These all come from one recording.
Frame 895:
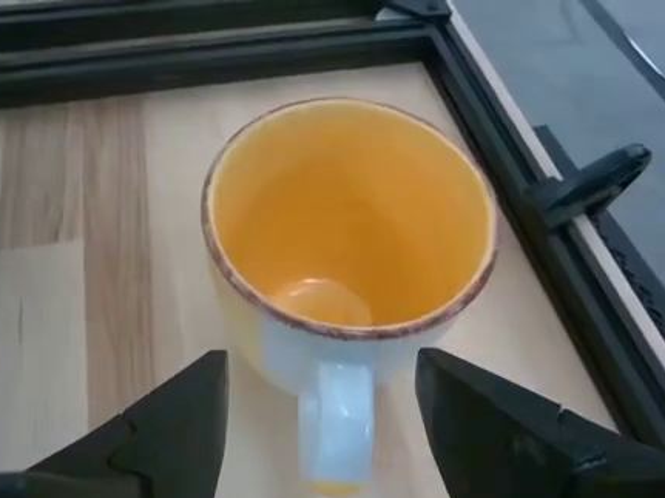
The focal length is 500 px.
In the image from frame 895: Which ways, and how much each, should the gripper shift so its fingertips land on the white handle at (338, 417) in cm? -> right: 0.7 cm, down: 2.9 cm and forward: 2.1 cm
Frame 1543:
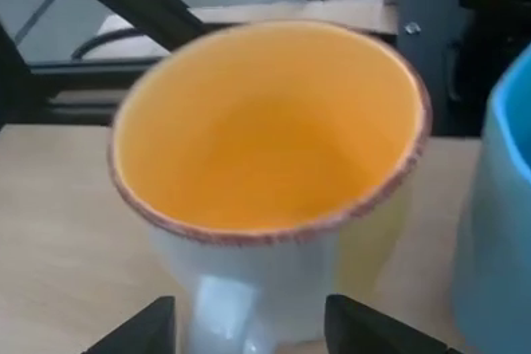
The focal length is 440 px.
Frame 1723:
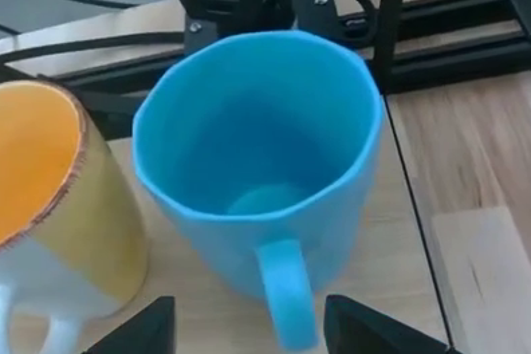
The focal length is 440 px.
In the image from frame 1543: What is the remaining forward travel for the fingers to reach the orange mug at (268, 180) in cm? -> 7.8 cm
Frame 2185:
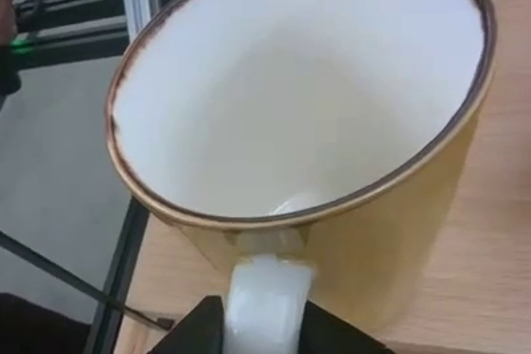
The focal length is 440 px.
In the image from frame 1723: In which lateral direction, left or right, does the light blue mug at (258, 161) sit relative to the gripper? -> right
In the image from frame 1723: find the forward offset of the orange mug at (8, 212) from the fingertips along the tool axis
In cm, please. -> 11.2 cm
